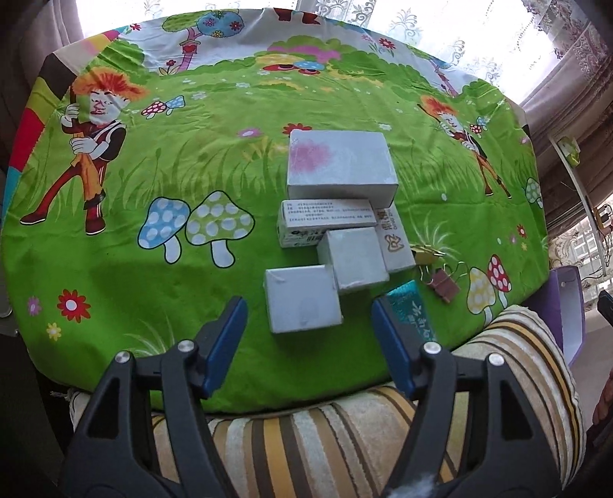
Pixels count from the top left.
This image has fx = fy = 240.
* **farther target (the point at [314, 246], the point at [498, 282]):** the point at [498, 282]
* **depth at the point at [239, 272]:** 17 cm
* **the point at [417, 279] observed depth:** 20 cm
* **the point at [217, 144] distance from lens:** 22 cm
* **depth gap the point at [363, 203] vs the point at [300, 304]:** 4 cm
